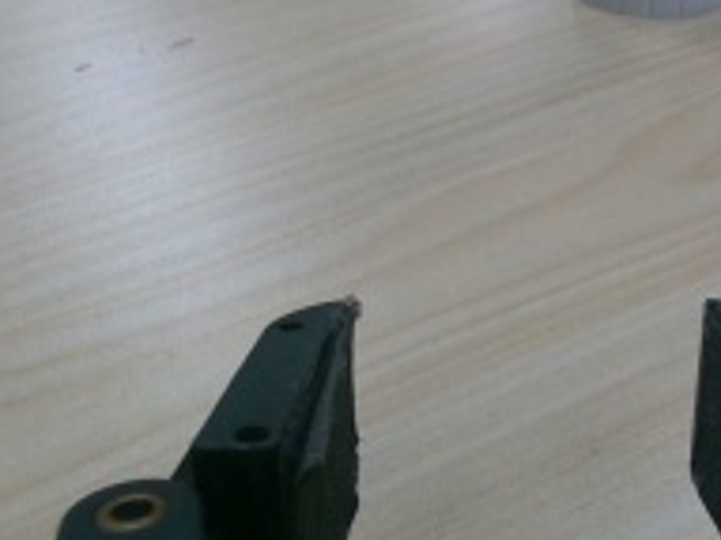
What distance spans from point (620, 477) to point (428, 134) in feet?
0.387

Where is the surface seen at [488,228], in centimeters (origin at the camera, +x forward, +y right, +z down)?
(19.3, 3.1, -1.0)

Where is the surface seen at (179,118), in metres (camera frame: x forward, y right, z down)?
(0.248, -0.051, -0.043)

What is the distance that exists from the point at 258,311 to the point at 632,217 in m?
0.089

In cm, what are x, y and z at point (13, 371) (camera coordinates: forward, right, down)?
(17.7, -7.0, 2.1)

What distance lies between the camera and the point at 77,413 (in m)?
0.166

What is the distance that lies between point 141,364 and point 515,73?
14.2 centimetres

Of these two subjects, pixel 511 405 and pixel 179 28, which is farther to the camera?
pixel 179 28

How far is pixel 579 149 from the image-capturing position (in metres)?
0.213

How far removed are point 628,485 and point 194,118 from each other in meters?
0.166

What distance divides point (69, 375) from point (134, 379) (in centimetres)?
1.4

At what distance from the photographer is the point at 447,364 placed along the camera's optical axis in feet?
0.532

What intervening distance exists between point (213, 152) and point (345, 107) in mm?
40

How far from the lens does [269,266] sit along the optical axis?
0.628 ft

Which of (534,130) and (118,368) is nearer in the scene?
(118,368)

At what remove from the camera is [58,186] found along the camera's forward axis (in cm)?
22.7

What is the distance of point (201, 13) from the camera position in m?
0.304

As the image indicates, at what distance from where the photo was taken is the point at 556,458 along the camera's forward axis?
14.2 centimetres

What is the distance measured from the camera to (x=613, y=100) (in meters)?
0.229

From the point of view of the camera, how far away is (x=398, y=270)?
0.608 feet

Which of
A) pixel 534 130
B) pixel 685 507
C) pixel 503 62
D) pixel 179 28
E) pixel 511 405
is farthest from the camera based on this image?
pixel 179 28

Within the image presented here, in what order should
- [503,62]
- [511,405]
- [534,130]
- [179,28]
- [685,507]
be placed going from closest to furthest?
1. [685,507]
2. [511,405]
3. [534,130]
4. [503,62]
5. [179,28]

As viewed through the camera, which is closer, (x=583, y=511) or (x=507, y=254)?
(x=583, y=511)
